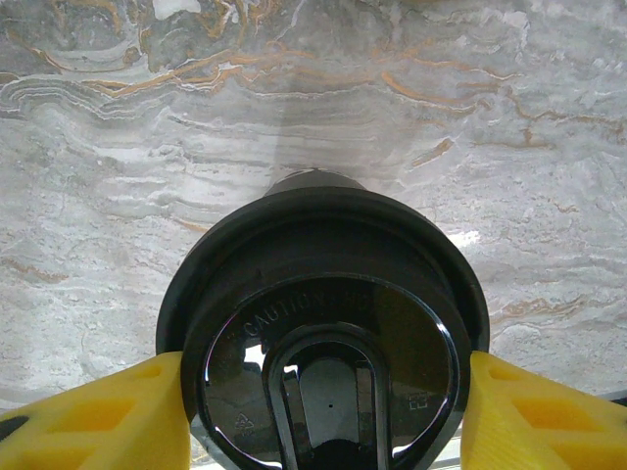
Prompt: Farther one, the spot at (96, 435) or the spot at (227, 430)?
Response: The spot at (227, 430)

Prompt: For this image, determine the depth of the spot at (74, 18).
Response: 178 mm

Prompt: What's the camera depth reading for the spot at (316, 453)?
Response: 91 mm

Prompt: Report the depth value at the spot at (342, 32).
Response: 186 mm

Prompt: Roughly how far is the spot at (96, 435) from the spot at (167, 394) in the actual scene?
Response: 20 mm

